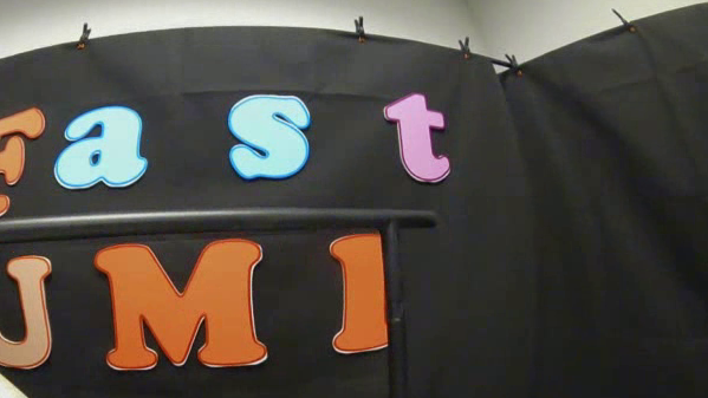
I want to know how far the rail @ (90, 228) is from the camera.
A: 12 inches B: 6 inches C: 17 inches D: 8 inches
D: 8 inches
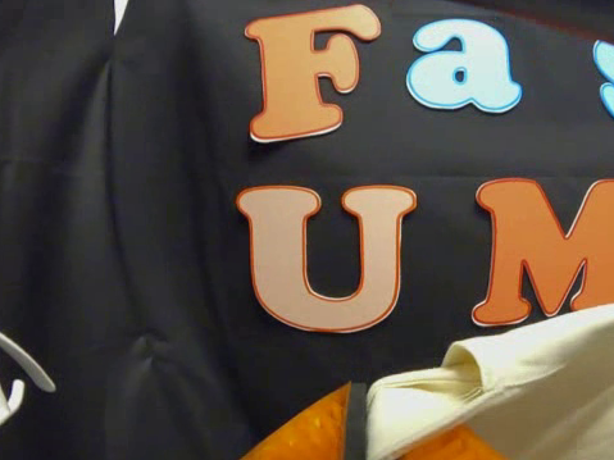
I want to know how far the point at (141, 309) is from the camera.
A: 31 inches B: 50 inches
A: 31 inches
